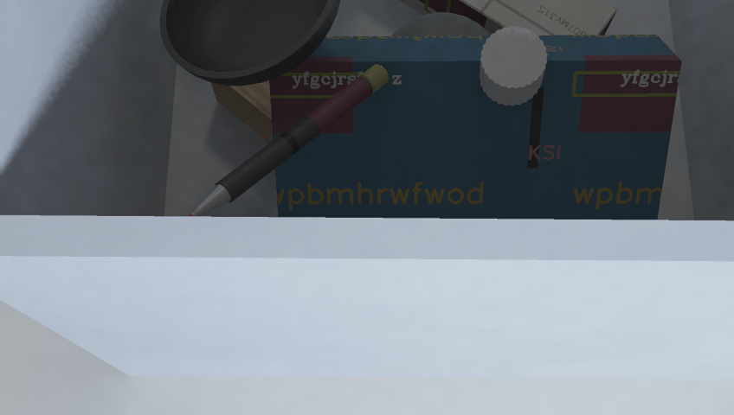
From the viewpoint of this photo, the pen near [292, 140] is 348 millimeters away.
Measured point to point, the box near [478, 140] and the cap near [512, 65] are 50 millimeters apart.
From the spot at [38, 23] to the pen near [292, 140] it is 104 millimeters.
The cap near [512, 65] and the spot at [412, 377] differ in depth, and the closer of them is the cap near [512, 65].
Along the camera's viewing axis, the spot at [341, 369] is 421 millimeters out.
